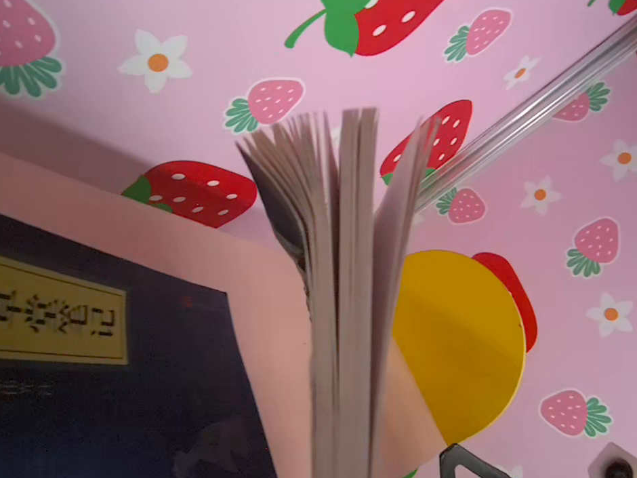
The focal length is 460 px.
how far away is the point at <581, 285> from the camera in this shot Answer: 70.6 cm
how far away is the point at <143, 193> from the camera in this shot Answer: 56.3 cm
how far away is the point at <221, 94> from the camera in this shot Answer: 49.3 cm
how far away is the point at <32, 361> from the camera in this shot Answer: 15.0 cm
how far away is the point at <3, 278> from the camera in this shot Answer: 14.9 cm
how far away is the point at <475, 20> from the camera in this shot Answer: 56.6 cm
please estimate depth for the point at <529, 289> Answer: 74.6 cm
